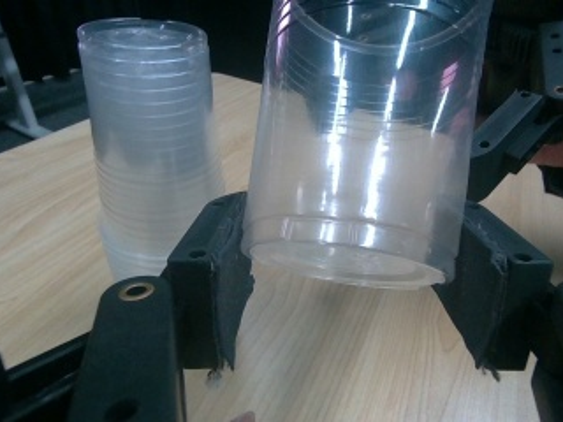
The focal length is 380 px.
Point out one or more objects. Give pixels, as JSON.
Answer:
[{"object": "single clear plastic cup", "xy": [365, 132]}]

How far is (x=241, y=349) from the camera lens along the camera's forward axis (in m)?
0.25

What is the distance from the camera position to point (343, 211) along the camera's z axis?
0.244ft

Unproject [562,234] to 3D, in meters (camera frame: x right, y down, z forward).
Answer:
(0.283, 0.024, 0.365)

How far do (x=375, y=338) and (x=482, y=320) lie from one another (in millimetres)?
198

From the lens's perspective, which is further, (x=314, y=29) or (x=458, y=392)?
(x=458, y=392)

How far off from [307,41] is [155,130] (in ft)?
0.33

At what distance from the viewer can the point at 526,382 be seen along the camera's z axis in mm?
239

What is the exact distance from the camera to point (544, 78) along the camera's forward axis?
12.5cm

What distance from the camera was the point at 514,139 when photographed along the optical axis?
0.12 m

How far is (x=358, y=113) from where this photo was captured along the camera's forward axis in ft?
0.25

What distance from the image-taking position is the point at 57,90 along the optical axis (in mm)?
2023

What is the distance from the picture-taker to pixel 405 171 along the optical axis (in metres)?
0.07

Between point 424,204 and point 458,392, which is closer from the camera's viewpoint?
point 424,204

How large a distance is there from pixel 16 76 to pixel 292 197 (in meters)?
1.82

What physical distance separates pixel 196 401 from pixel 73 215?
21.5cm

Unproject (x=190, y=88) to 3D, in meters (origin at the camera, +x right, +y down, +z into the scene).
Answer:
(-0.037, -0.050, 0.160)

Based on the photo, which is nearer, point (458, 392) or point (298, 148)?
point (298, 148)
